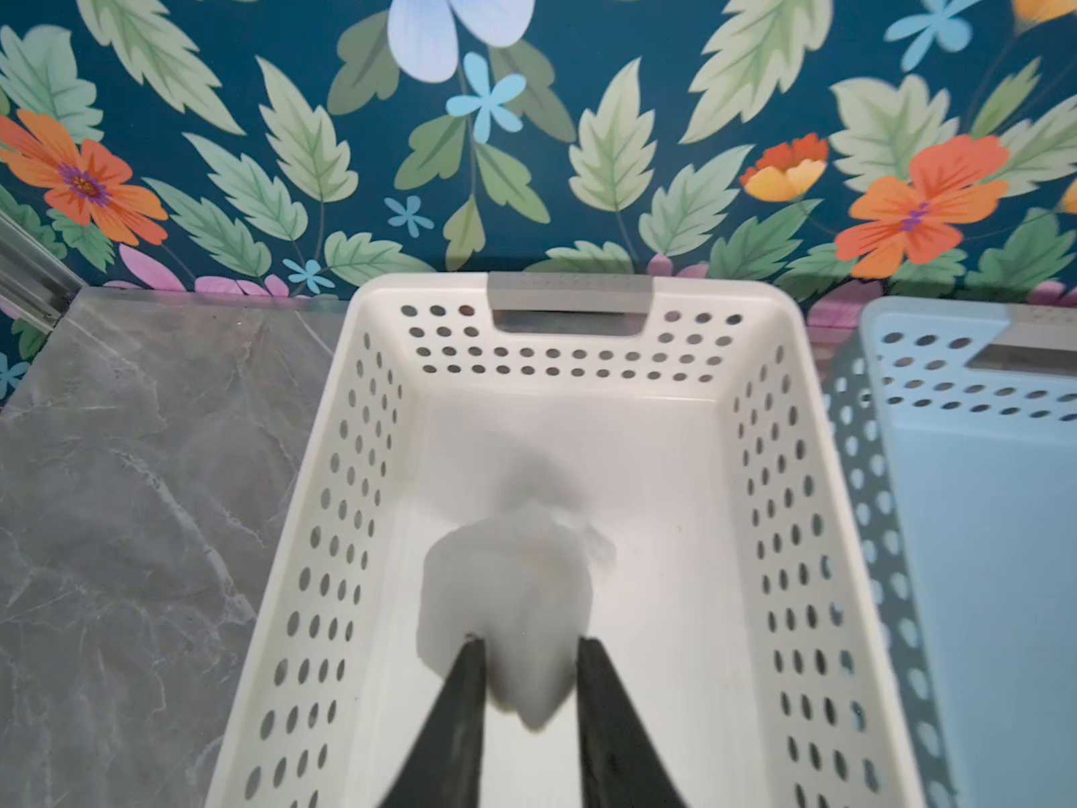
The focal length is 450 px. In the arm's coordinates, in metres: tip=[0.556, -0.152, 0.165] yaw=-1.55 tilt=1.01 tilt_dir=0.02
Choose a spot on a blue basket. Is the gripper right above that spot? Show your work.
Blue basket: at (1028, 481)
Spot straight below the gripper: (540, 682)
Gap right in the picture ~ 0.269 m
Gap up in the picture ~ 0.087 m
Picture right, in the arm's axes = (cos(yaw), sin(yaw)) = (cos(-1.55), sin(-1.55)) = (0.021, -1.000)
Picture up, in the arm's axes = (-sin(yaw), cos(yaw)) = (1.000, 0.021)
Move = gap right * picture right + gap up * picture up = 0.269 * (0.021, -1.000) + 0.087 * (1.000, 0.021) = (0.093, -0.267) m
Goal = tip + move = (0.556, -0.152) + (0.093, -0.267) = (0.649, -0.419) m
Distance to move = sqrt(0.093**2 + (-0.267)**2) = 0.283 m
Lined up (within 0.02 m)? 0.283 >= 0.02, so no
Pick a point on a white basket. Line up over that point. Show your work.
White basket: at (664, 427)
Spot straight below the gripper: (540, 682)
Gap right in the picture ~ 0.074 m
Gap up in the picture ~ 0.120 m
Picture right, in the arm's axes = (cos(yaw), sin(yaw)) = (cos(-1.55), sin(-1.55)) = (0.021, -1.000)
Picture up, in the arm's axes = (-sin(yaw), cos(yaw)) = (1.000, 0.021)
Move = gap right * picture right + gap up * picture up = 0.074 * (0.021, -1.000) + 0.120 * (1.000, 0.021) = (0.122, -0.071) m
Goal = tip + move = (0.556, -0.152) + (0.122, -0.071) = (0.678, -0.223) m
Distance to move = sqrt(0.122**2 + (-0.071)**2) = 0.141 m
Lined up before the move (within 0.02 m)? 0.141 >= 0.02, so no
